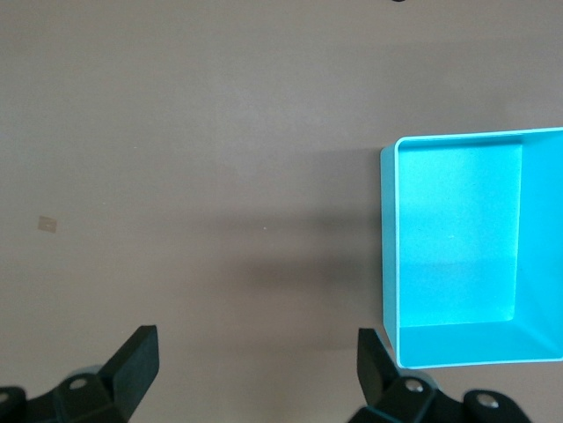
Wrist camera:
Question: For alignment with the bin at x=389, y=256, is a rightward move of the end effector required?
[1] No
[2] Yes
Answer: [2]

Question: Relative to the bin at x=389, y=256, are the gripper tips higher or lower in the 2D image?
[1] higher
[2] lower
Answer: [2]

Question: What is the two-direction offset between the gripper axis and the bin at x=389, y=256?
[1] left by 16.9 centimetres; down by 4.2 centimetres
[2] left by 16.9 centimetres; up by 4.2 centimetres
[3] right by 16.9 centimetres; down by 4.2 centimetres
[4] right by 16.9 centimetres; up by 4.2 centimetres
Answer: [3]

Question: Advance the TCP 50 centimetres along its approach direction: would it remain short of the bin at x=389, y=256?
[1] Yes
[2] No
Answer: [2]

